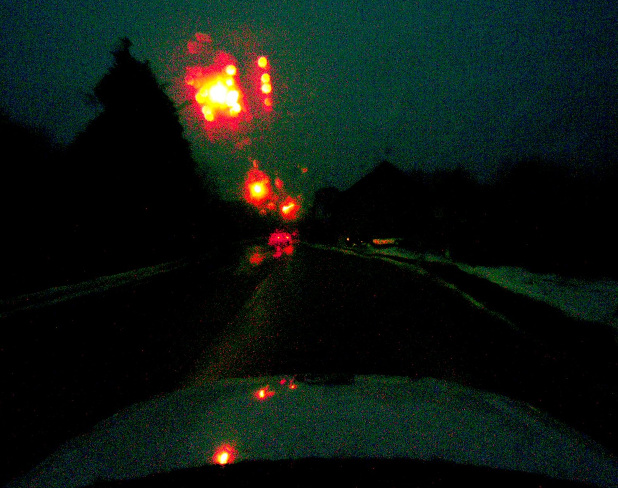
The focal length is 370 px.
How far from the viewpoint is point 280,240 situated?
48.6 meters

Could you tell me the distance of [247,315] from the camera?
7206 mm

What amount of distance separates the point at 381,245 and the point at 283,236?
17439 millimetres

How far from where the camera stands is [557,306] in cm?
710

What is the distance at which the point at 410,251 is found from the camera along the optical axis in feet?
89.9

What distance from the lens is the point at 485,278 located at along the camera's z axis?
1145 centimetres

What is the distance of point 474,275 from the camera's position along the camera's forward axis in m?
12.6

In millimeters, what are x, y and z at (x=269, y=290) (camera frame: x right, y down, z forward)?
(-1074, 1263, 10281)

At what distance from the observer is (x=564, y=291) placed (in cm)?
849

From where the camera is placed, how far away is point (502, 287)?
953cm

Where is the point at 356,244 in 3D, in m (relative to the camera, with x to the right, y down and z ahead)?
(4.98, -0.02, 38.72)

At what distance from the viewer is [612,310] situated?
21.1 feet

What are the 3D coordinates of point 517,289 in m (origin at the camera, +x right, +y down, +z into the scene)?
(5.12, 1.11, 9.08)

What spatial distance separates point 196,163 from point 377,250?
15.3 metres

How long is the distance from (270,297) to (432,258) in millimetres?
13111

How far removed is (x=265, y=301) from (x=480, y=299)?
4740mm
